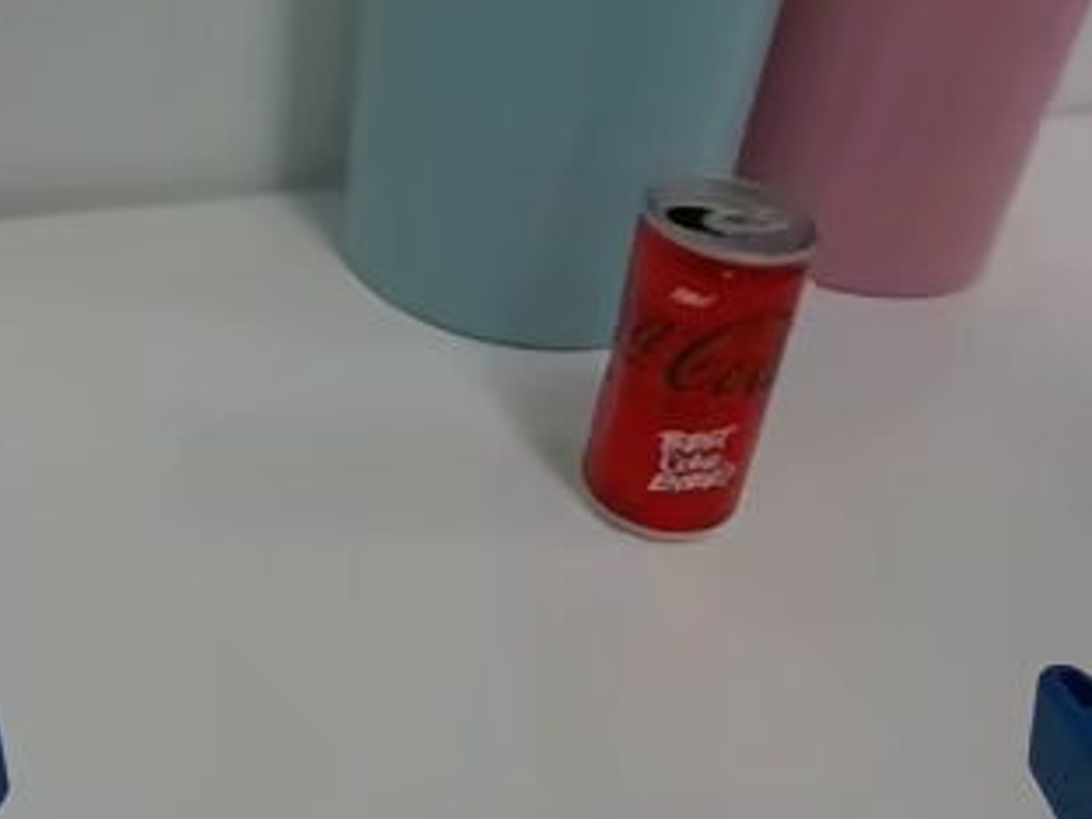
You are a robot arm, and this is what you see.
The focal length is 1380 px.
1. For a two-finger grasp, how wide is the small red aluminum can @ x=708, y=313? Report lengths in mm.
47
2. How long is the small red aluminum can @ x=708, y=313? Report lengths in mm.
111
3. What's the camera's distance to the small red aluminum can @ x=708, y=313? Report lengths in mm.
387
